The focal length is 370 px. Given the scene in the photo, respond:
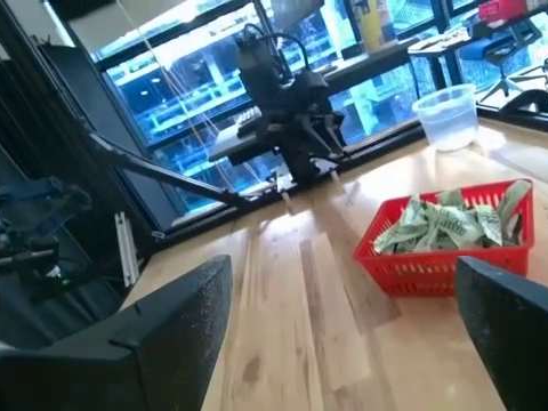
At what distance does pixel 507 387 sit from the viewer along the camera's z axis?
7.8cm

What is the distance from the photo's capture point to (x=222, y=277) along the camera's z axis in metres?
0.098

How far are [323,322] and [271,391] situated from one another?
8.3cm

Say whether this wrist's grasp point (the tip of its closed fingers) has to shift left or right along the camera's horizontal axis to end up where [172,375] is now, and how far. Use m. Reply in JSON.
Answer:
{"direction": "left", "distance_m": 0.041}

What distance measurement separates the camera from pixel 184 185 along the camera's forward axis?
2.400 feet

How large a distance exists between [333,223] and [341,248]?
0.080m

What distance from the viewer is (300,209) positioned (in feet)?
2.182

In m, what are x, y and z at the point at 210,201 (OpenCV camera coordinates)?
(-0.139, -0.009, 0.851)

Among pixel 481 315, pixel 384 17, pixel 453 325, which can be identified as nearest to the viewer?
pixel 481 315

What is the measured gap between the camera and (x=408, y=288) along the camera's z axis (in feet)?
1.124

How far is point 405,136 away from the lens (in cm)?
71.6

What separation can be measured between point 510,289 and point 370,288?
32.0 cm

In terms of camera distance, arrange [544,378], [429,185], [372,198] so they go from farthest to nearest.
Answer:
[372,198] → [429,185] → [544,378]

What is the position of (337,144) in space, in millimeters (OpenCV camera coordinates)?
(108, -103, 619)

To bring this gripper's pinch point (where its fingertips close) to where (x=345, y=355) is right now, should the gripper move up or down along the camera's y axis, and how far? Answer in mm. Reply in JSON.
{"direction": "down", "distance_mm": 113}

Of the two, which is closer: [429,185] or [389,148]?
[429,185]

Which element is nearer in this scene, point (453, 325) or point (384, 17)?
point (453, 325)

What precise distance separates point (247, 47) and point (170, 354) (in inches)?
23.71

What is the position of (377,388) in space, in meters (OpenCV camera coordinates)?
(0.079, 0.140, 0.275)

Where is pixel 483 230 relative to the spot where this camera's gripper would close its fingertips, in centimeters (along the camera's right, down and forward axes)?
(15.9, 0.2, 19.6)

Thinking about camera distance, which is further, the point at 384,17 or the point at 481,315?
the point at 384,17

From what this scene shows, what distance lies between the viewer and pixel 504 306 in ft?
0.256

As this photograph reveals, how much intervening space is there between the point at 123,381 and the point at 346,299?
0.351m

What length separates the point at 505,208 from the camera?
310mm

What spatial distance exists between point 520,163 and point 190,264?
0.536m

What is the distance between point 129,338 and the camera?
0.064m

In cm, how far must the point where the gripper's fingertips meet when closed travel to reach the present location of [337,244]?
39.7
